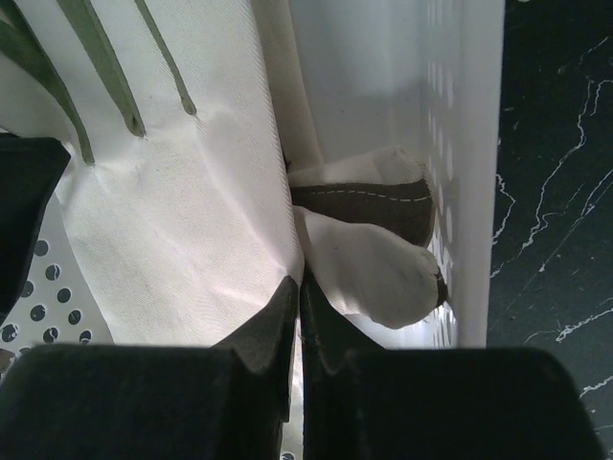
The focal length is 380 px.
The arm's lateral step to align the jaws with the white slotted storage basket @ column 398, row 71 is 3.5 cm right.
